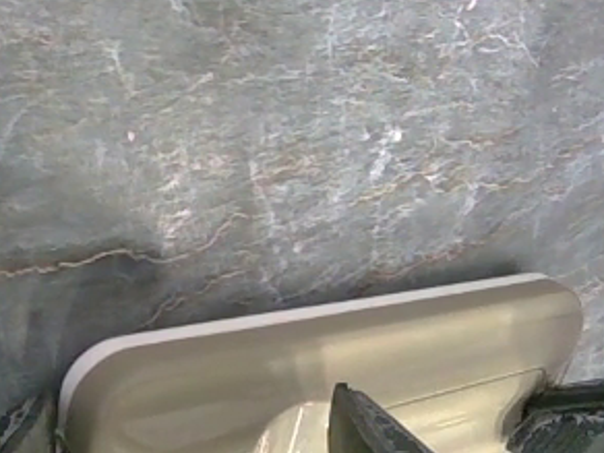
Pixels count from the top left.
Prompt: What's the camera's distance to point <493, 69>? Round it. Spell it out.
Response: eighteen centimetres

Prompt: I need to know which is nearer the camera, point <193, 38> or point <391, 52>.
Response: point <193, 38>

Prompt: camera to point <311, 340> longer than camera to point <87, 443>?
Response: yes

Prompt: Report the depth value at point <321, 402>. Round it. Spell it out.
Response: sixteen centimetres

